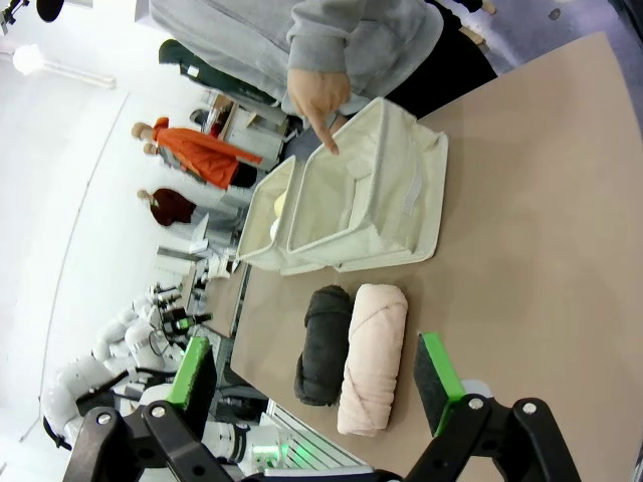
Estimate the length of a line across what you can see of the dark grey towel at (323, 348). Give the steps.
Actual size ≈ 20.9 cm
Endpoints: (314, 405), (334, 286)
Apparent size = √((334 − 314)² + (405 − 286)²) = 121 px
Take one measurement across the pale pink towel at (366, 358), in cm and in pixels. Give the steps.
Actual size ≈ 7.1 cm
Endpoints: (347, 356), (398, 363)
Apparent size = √((398 − 347)² + (363 − 356)²) = 51 px
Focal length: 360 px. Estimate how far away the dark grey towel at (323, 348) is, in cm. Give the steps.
Distance = focal length × actual size / apparent size = 360 × 20.9 / 121 = 62.2 cm
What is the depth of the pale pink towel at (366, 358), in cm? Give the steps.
Distance = focal length × actual size / apparent size = 360 × 7.1 / 51 = 50.1 cm
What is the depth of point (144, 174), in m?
4.564
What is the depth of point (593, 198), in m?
0.307
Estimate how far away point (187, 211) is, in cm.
485.4
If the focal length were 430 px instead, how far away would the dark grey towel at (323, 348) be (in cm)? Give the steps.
Distance = focal length × actual size / apparent size = 430 × 20.9 / 121 = 74.3 cm
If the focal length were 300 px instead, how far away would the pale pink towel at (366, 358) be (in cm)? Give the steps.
Distance = focal length × actual size / apparent size = 300 × 7.1 / 51 = 41.8 cm
